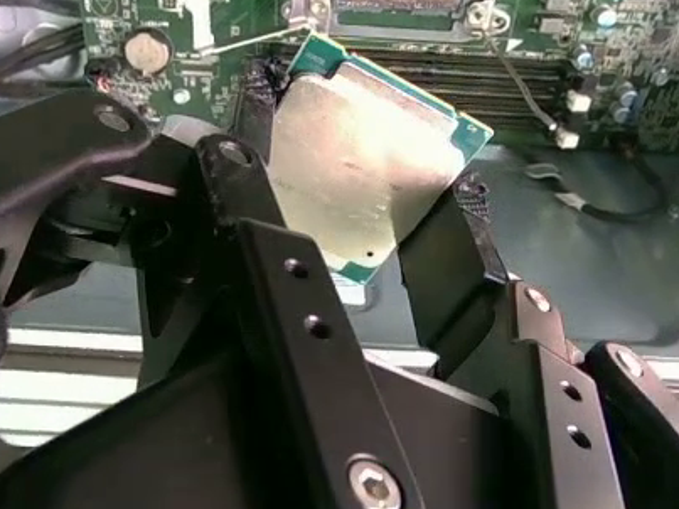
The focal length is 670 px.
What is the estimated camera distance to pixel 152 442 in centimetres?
6.5

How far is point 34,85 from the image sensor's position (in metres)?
0.329

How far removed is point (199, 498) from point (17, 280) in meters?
0.050

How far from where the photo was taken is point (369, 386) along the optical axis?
0.251 feet

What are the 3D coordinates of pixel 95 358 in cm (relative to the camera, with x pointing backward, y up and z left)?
(-21.8, -3.4, 8.0)

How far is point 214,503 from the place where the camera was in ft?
0.209

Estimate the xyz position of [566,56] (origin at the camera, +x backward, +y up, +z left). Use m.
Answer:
(-0.309, 0.092, -0.106)

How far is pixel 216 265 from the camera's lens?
93mm

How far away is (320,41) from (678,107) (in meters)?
0.261

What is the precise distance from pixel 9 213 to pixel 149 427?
33 millimetres

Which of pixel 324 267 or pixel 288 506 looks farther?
pixel 324 267

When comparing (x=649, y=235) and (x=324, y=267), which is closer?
(x=324, y=267)

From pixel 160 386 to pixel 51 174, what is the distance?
0.111 ft

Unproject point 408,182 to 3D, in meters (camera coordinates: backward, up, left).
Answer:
(-0.149, 0.016, -0.015)

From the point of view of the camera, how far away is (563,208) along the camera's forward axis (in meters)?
0.311

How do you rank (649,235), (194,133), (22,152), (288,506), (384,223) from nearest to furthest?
1. (288,506)
2. (22,152)
3. (194,133)
4. (384,223)
5. (649,235)

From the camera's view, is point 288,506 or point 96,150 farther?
point 96,150

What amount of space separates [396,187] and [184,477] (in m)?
0.097

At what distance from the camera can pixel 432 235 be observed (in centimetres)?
15.1

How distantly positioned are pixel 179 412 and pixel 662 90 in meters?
0.320

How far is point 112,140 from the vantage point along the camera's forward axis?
0.098 meters

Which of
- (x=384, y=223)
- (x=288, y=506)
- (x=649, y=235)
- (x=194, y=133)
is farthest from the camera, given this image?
(x=649, y=235)

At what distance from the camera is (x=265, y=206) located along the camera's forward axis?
102 millimetres
